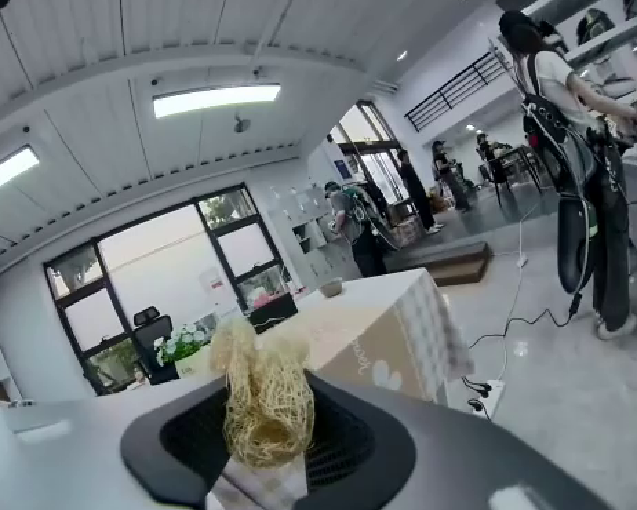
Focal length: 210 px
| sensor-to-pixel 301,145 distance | 3.82 m |
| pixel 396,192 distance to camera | 5.33 m |
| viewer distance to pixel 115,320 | 1.97 m |
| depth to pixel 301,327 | 0.67 m |
